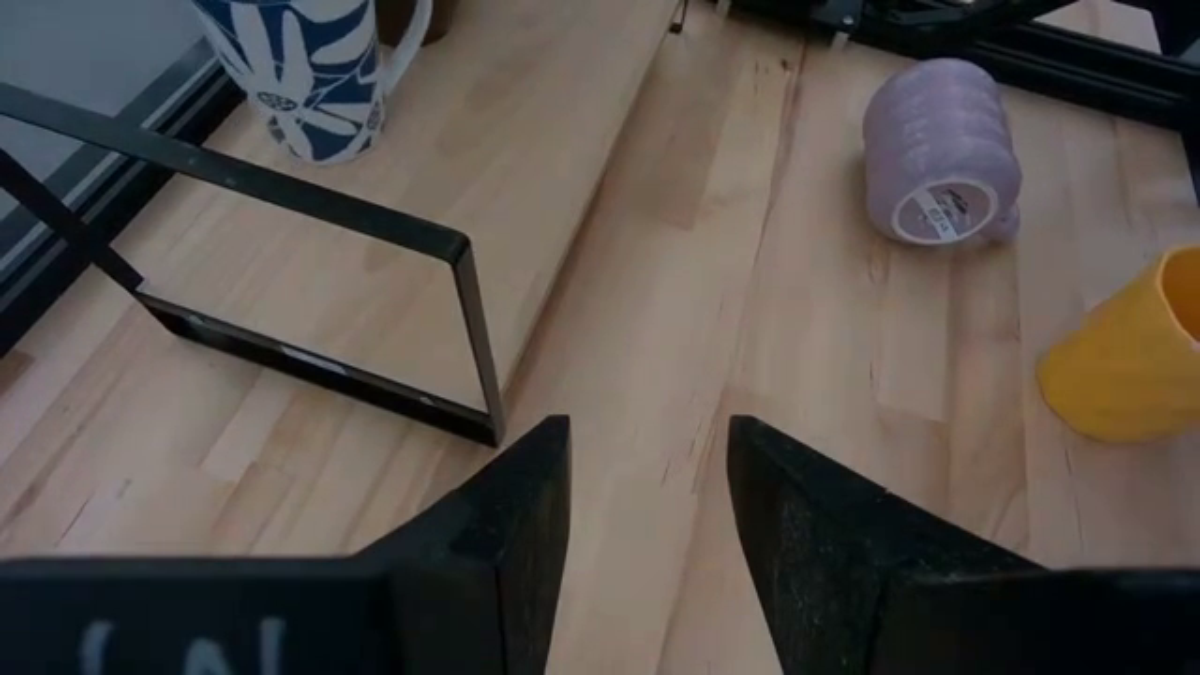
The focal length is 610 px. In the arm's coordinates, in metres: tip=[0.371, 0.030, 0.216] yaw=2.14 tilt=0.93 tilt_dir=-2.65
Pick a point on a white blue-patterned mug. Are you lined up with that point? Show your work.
White blue-patterned mug: at (297, 45)
Going straight down, the gripper lands at: (582, 632)
Error right in the image ≈ -0.151 m
Error up in the image ≈ 0.234 m
Image right, in the arm's axes = (cos(yaw), sin(yaw)) = (cos(2.14), sin(2.14)) = (-0.539, 0.842)
Image up, in the arm's axes = (-sin(yaw), cos(yaw)) = (-0.842, -0.539)
Move = error right × image right + error up × image up = -0.151 × (-0.539, 0.842) + 0.234 × (-0.842, -0.539) = (-0.116, -0.253) m
Goal = tip + move = (0.371, 0.030) + (-0.116, -0.253) = (0.255, -0.223) m
Length of the move = √((-0.116)² + (-0.253)²) = 0.278 m
Lined up (within 0.02 m)? 0.278 ≥ 0.02, so no
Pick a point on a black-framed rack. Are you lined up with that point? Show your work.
Black-framed rack: at (389, 225)
Going straight down, the gripper lands at: (582, 632)
Error right in the image ≈ -0.070 m
Error up in the image ≈ 0.082 m
Image right, in the arm's axes = (cos(yaw), sin(yaw)) = (cos(2.14), sin(2.14)) = (-0.539, 0.842)
Image up, in the arm's axes = (-sin(yaw), cos(yaw)) = (-0.842, -0.539)
Move = error right × image right + error up × image up = -0.070 × (-0.539, 0.842) + 0.082 × (-0.842, -0.539) = (-0.031, -0.103) m
Goal = tip + move = (0.371, 0.030) + (-0.031, -0.103) = (0.340, -0.073) m
Length of the move = √((-0.031)² + (-0.103)²) = 0.108 m
Lined up (within 0.02 m)? 0.108 ≥ 0.02, so no
